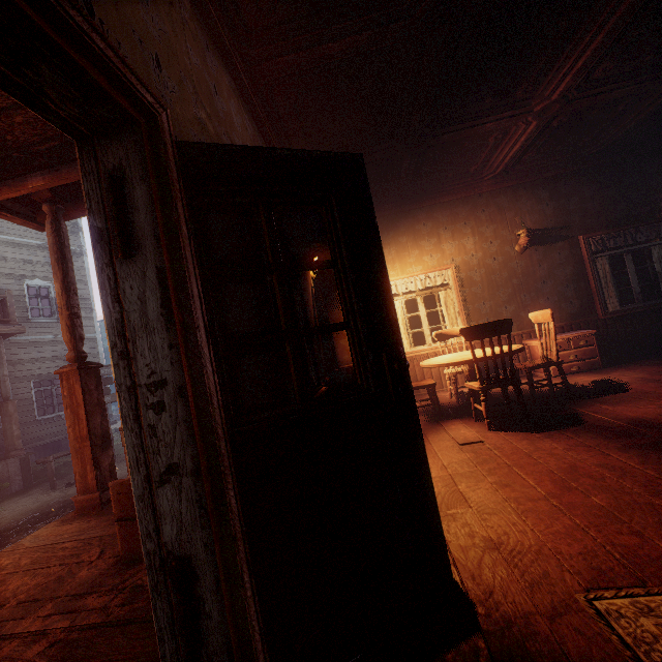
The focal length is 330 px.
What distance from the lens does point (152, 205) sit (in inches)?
47.0

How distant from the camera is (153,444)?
45.8 inches

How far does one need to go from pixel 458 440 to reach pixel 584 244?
5.32 m

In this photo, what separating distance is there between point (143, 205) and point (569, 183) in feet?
26.1

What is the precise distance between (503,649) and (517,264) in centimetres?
665

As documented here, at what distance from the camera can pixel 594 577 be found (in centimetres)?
151

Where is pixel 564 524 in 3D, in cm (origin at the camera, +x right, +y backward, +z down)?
(134, -190, 112)

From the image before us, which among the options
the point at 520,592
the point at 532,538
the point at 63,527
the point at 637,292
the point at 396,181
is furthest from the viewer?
the point at 637,292

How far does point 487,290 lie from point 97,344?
1615 centimetres

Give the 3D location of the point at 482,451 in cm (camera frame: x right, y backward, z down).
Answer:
(146, -320, 116)

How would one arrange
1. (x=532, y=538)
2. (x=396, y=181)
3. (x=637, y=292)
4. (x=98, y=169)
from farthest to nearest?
(x=637, y=292) > (x=396, y=181) > (x=532, y=538) > (x=98, y=169)

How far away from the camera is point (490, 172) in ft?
20.6

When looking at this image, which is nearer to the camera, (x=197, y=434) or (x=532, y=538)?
(x=197, y=434)

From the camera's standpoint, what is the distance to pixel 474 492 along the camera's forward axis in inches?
96.9

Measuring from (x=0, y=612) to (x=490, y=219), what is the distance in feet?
26.6

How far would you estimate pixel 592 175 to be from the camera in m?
6.49

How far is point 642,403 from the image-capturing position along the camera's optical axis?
142 inches

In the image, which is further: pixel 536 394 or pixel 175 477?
pixel 536 394

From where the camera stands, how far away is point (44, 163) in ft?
11.8

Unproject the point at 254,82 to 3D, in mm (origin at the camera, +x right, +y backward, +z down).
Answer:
(-741, -3227, -2425)

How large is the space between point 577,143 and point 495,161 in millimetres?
1431

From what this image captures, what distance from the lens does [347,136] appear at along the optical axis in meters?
4.34
